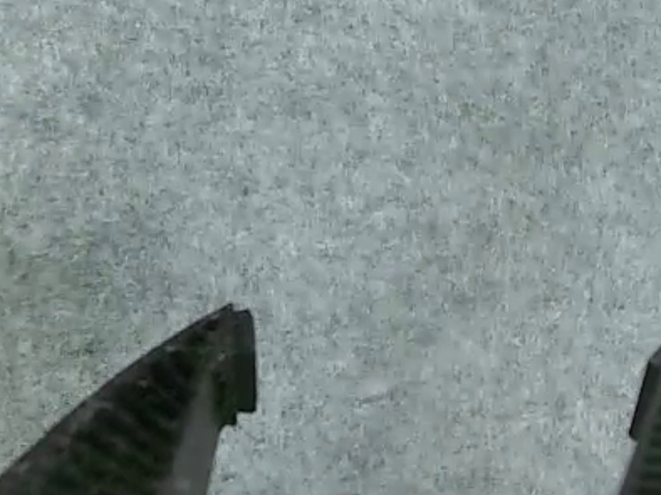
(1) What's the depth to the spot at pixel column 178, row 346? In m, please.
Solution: 0.121 m
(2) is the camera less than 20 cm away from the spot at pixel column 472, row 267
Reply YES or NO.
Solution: NO
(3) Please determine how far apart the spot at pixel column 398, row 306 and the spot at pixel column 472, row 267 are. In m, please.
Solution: 0.033 m
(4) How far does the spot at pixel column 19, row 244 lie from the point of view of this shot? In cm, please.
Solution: 24.6 cm
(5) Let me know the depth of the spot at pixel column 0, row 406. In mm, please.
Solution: 248 mm
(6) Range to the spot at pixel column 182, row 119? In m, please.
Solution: 0.259 m
